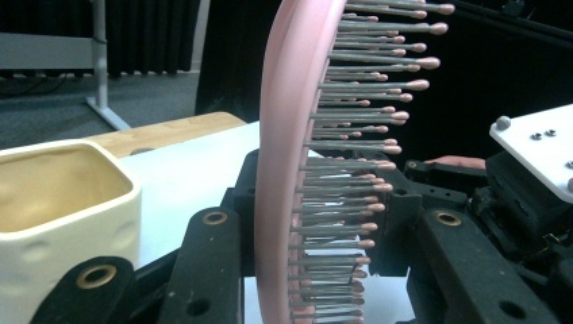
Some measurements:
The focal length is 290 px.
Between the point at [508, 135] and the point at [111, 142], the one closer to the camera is the point at [508, 135].
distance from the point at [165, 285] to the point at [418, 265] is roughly 6.2 cm
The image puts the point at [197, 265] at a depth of 5.7 cm.
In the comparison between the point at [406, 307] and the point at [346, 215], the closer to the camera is the point at [346, 215].
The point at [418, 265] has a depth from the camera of 7.6 cm.
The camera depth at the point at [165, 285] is 6.5 cm.
